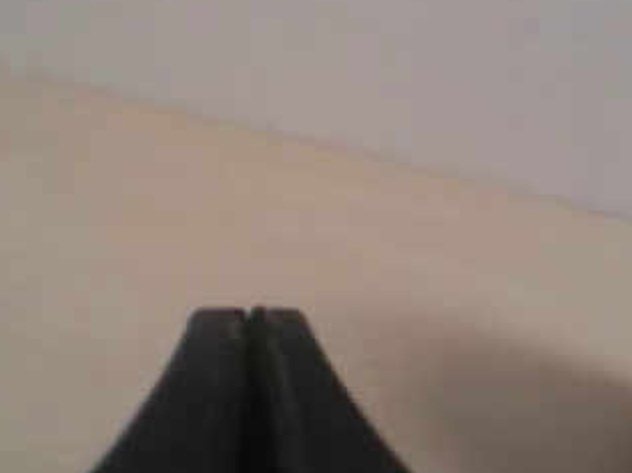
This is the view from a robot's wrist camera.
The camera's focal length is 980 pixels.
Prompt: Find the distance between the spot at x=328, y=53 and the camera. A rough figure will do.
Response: 710mm

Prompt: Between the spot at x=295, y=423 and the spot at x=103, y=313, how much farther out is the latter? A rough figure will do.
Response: 419mm

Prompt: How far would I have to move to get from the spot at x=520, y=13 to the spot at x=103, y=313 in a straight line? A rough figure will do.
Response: 367mm

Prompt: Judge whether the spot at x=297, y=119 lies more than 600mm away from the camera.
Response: yes

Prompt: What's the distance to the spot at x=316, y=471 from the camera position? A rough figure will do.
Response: 84mm

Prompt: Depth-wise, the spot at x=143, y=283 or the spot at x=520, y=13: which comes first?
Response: the spot at x=143, y=283

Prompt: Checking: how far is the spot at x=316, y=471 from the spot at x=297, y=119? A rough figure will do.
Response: 666mm

